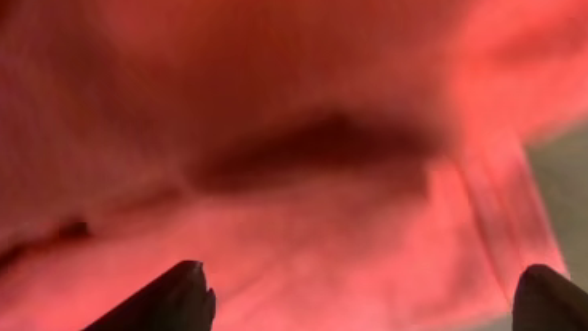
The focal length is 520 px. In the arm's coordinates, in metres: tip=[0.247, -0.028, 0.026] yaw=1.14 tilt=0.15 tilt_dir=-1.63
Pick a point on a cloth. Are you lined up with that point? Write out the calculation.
Cloth: pixel (286, 125)
Where the gripper would land: (382, 173)
Gap right in the image: about -0.023 m
Gap up in the image: about 0.012 m
Image right, in the arm's axes = (cos(yaw), sin(yaw)) = (cos(1.14), sin(1.14)) = (0.418, 0.909)
Image up, in the arm's axes = (-sin(yaw), cos(yaw)) = (-0.909, 0.418)
Move = gap right * image right + gap up * image up = -0.023 * (0.418, 0.909) + 0.012 * (-0.909, 0.418) = (-0.021, -0.016) m
Goal = tip + move = (0.247, -0.028) + (-0.021, -0.016) = (0.226, -0.044) m
Distance to move = sqrt((-0.021)^2 + (-0.016)^2) = 0.026 m
Lined up (within 0.02 m)? 0.026 >= 0.02, so no
